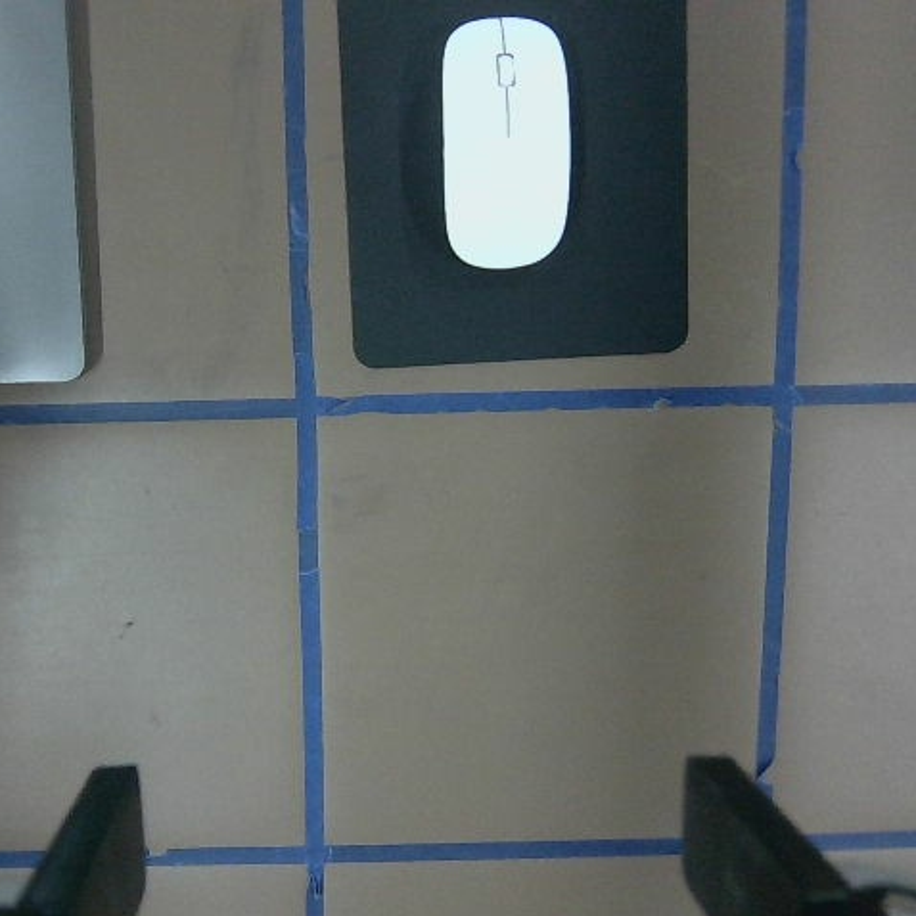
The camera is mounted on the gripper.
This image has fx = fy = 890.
Determine the vertical component, in the gripper camera image, of the mouse @ 504,62's offset from the gripper's pointing line. -> Up 20.9cm.
Lateral offset, tool tip to the mouse @ 504,62? -> Right 6.1cm.
how much further does the gripper need to advance to be level with the mouse @ 504,62 -> 26.5cm.
